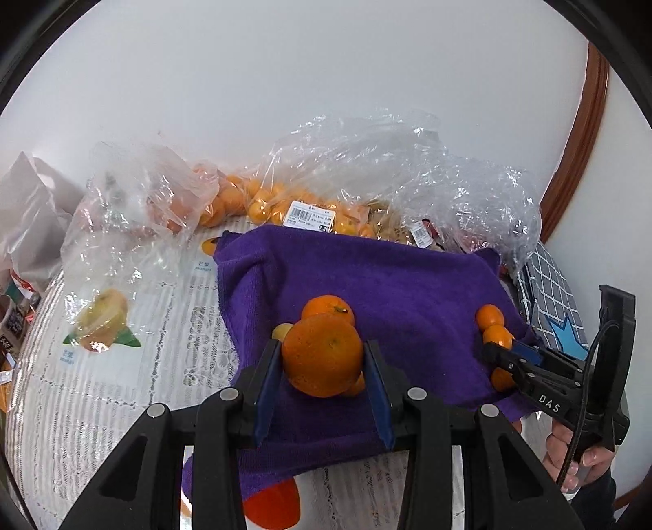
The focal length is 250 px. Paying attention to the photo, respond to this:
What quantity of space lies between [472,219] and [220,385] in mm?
405

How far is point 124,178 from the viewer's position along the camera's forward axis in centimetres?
18.7

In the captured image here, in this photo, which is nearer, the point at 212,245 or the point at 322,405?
the point at 322,405

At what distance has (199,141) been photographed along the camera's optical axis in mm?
298

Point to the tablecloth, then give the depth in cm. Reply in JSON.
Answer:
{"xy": [134, 366], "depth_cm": 14.6}

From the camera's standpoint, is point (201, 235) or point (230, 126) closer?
point (201, 235)

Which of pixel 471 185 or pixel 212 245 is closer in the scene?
pixel 212 245

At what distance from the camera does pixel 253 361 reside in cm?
14.9

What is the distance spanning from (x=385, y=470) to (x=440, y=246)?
11.59 inches

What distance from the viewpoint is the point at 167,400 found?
14.0 cm

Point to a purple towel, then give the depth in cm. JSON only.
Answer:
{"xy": [391, 281], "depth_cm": 28.7}

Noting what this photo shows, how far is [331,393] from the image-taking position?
108mm

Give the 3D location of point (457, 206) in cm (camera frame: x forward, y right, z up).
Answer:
(34.6, 21.6, 12.2)

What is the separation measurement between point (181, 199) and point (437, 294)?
320 mm

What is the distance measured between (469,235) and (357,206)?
0.630 ft

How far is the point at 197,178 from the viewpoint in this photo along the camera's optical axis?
0.25 m

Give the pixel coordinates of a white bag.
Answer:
[28,220]

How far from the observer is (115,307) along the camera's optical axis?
0.561ft

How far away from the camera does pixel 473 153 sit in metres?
0.37

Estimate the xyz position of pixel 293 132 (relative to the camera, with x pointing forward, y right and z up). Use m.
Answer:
(0.289, -0.038, 0.199)
